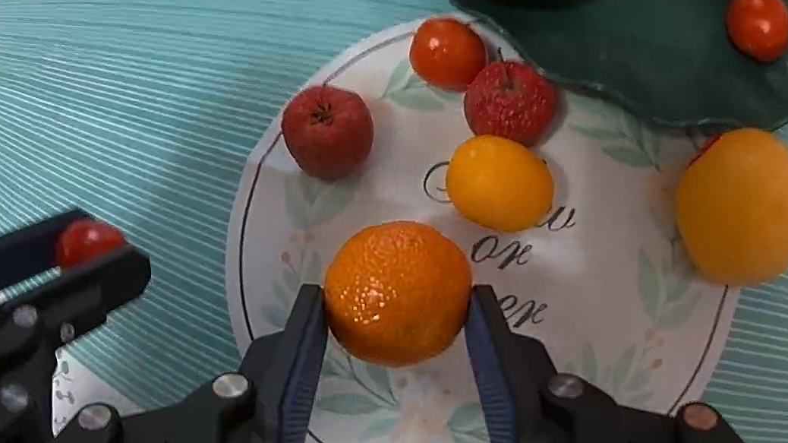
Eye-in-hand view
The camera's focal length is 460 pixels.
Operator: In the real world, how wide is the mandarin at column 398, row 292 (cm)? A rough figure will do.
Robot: Approx. 4 centimeters
